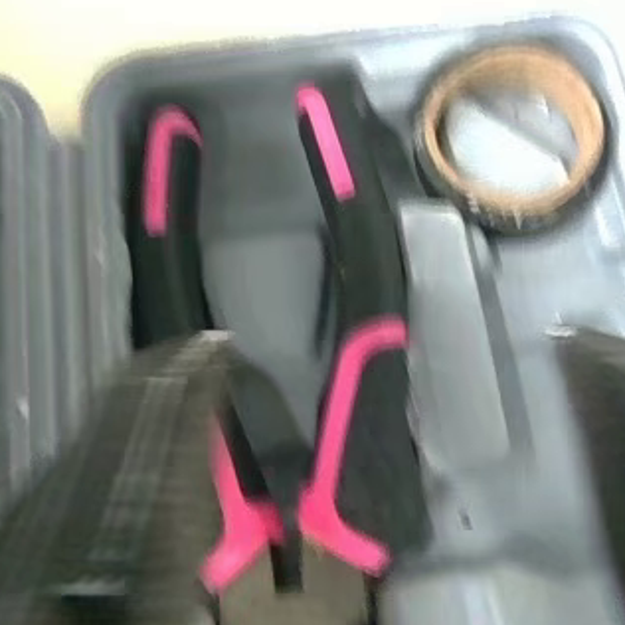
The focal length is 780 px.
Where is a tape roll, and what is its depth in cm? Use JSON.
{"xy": [533, 70], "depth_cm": 15.9}
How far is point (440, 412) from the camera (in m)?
0.142
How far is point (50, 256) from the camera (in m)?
0.145
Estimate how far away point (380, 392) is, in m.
0.124
